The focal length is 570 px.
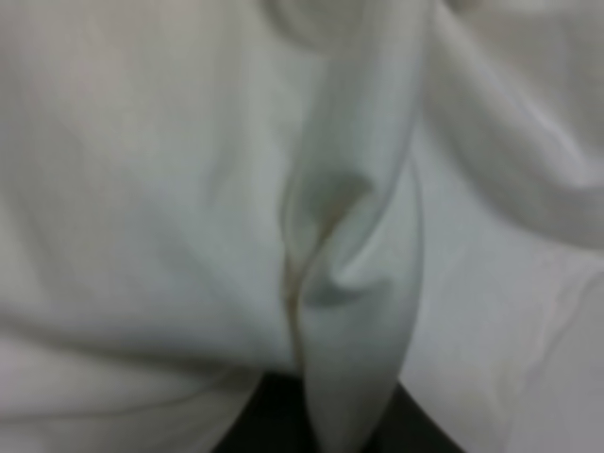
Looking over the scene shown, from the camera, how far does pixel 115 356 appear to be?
111 mm

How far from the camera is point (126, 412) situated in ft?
0.377

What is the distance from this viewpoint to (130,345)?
11.7 centimetres

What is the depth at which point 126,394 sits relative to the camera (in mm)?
118

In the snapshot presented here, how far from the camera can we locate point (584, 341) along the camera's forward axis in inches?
6.17

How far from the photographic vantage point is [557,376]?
0.104m

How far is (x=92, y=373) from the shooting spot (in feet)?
0.336
